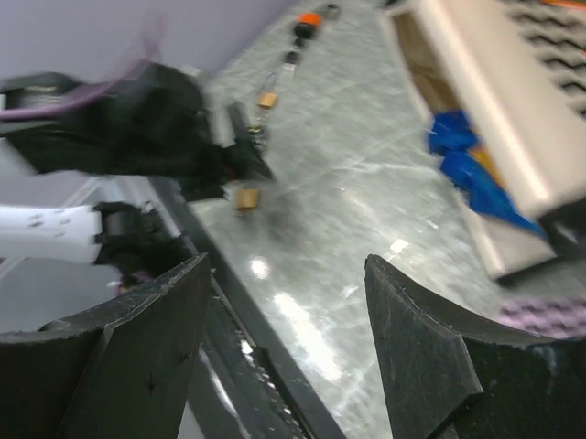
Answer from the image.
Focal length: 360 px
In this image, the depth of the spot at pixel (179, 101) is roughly 32.4 centimeters.
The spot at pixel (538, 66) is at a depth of 25.9 centimeters.
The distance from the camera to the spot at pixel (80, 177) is 74.1 centimeters.
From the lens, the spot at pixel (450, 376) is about 6.4 centimeters away.
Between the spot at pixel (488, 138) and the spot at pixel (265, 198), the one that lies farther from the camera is the spot at pixel (265, 198).
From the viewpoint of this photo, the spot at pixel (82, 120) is 30.3 centimeters away.
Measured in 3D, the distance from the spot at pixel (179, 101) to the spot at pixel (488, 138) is 25.8 centimeters.
